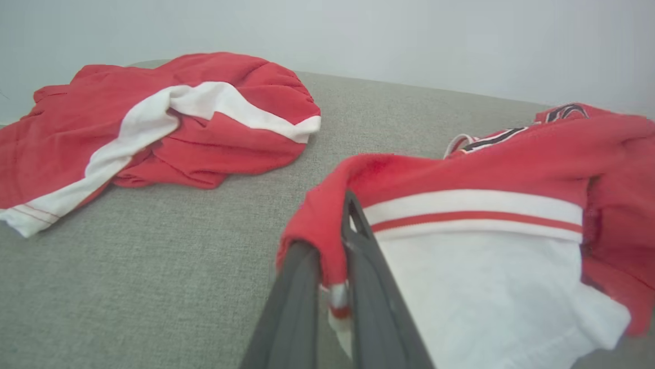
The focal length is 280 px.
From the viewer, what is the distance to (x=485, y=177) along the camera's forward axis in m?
0.136

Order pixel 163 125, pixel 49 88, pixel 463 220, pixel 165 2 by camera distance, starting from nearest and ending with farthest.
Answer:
pixel 463 220 < pixel 163 125 < pixel 49 88 < pixel 165 2

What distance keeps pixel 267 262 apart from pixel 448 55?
54.9 cm

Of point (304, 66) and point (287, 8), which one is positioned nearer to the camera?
point (287, 8)

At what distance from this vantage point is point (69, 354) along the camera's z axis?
0.116 meters

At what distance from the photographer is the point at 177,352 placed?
0.402 feet

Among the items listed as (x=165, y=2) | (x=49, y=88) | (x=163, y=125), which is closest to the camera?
(x=163, y=125)

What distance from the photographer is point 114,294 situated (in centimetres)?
13.6

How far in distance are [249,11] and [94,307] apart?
51.8 cm

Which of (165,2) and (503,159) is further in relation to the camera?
(165,2)

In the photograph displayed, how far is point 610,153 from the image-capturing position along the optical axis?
0.146 metres

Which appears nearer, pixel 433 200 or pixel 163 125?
pixel 433 200

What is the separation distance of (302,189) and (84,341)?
145mm

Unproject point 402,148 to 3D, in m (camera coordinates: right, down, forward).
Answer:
(0.068, -0.033, 0.245)

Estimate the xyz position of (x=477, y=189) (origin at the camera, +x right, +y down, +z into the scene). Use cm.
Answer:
(7.4, 0.2, 13.3)

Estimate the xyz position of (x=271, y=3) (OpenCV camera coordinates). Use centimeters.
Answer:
(-10.0, -32.3, 47.8)

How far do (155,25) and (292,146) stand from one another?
49.9 cm

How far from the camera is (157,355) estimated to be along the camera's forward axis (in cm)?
12.1

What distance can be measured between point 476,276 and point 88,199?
0.232 m

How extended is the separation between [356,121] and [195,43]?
0.430 metres

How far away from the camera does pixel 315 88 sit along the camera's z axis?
1.084 ft

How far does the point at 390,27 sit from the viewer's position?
501 millimetres

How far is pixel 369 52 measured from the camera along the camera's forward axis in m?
0.529
